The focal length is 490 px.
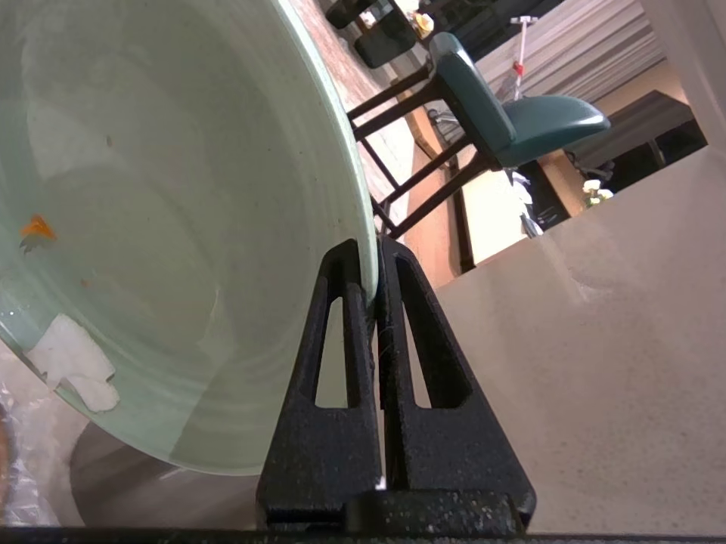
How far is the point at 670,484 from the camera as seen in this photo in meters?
0.378

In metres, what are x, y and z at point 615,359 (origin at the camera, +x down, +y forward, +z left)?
(0.085, 0.491, -0.244)

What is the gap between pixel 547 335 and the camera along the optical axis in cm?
57.5

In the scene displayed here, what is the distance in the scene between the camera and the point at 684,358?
447 millimetres

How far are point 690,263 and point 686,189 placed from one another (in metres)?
0.124

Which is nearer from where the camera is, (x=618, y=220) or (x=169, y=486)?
(x=169, y=486)

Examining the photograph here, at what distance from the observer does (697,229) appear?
1.770 feet

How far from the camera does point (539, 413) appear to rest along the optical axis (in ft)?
1.644

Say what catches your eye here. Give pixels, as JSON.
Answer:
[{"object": "teal chair", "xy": [508, 125]}]

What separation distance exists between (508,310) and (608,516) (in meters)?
0.297

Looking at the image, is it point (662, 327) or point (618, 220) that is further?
point (618, 220)

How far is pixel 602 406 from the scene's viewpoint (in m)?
0.463

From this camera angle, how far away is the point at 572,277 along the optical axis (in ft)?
2.020

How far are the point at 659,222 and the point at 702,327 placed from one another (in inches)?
6.59

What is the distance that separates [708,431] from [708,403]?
0.95 inches

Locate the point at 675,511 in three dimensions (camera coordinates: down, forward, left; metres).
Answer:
(0.172, 0.363, -0.223)

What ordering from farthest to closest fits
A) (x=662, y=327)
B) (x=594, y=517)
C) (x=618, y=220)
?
(x=618, y=220) → (x=662, y=327) → (x=594, y=517)

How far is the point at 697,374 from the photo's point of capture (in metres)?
0.428
